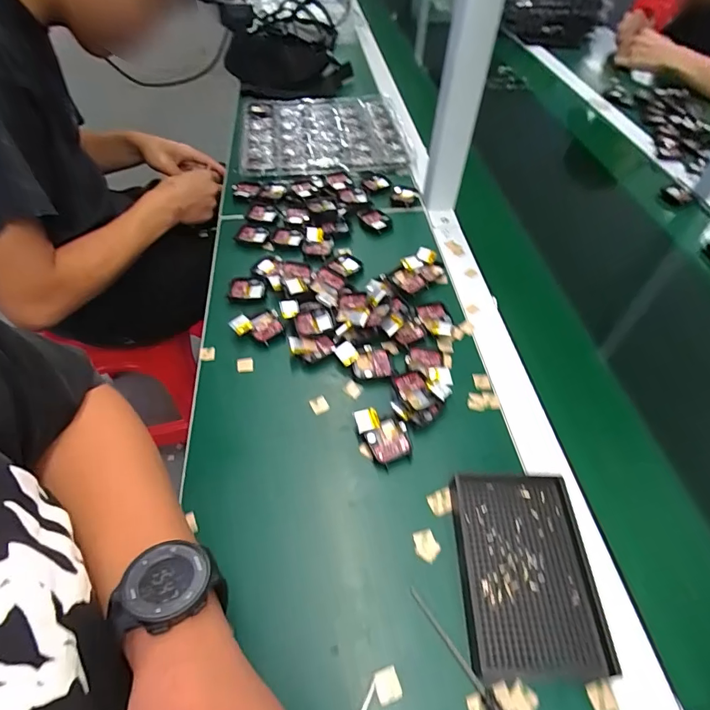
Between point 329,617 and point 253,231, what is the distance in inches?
18.37

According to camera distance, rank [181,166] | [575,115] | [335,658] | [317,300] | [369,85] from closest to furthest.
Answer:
[335,658]
[317,300]
[181,166]
[369,85]
[575,115]

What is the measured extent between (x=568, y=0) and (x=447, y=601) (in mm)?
1523

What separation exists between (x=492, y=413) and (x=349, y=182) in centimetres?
42.6

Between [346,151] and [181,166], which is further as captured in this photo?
[181,166]

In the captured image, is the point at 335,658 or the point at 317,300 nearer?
the point at 335,658

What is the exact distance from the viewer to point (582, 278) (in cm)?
99.5

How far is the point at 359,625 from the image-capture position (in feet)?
1.01

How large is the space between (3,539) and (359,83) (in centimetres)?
102.2

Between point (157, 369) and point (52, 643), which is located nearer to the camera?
point (52, 643)

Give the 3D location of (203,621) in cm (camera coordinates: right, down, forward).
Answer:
(-7.8, 13.7, 22.2)

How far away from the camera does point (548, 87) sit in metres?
1.45

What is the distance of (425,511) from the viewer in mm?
360

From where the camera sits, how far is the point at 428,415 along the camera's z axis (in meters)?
0.41

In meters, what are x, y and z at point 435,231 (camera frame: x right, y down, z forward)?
(0.113, -0.174, 0.608)

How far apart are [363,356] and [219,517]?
204 millimetres

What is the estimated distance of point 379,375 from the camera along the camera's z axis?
0.44m

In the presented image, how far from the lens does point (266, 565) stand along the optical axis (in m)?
0.34

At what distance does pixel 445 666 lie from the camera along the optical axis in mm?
293

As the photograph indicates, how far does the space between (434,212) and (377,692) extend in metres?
0.56

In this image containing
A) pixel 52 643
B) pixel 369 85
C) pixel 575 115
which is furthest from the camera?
pixel 575 115

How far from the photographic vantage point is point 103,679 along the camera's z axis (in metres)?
0.22

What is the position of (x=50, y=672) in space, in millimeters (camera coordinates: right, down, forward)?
(-134, 139, 190)
